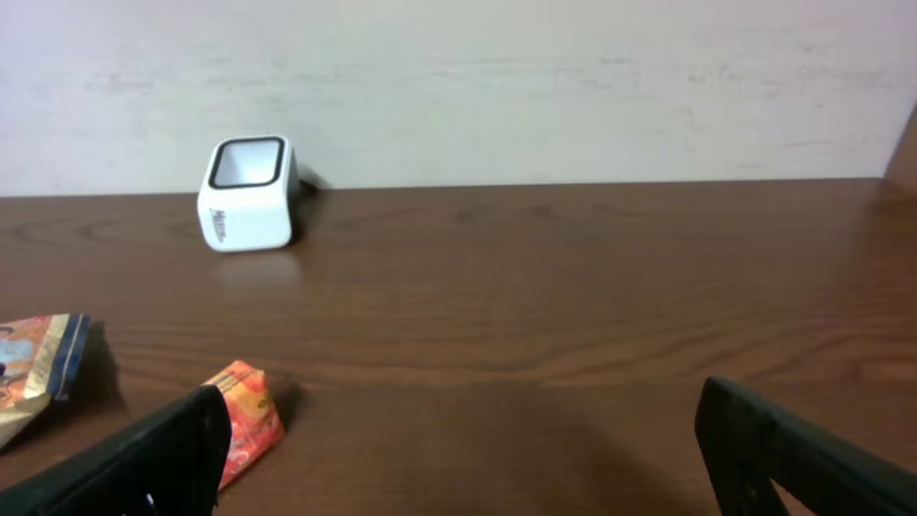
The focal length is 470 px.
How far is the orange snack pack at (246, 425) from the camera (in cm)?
26.3
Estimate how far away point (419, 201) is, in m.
0.557
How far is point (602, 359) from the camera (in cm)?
32.5
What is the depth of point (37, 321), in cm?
33.0
